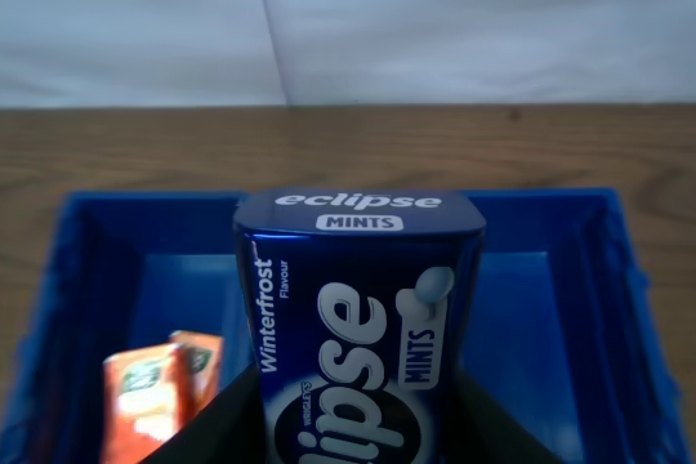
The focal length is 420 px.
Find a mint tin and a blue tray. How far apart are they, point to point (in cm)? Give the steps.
Mint tin: pixel (360, 309), depth ≈ 6.3 cm
Blue tray: pixel (584, 219), depth ≈ 24.7 cm
Gap across the image ≈ 13.2 cm
Depth gap = 24.7 − 6.3 = 18.4 cm
Total distance = √(gap across the image² + depth gap²) = √(13.2² + 18.4²) = 22.6 cm
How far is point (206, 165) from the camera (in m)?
0.331
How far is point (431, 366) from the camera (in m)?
0.067
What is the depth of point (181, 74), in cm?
30.6
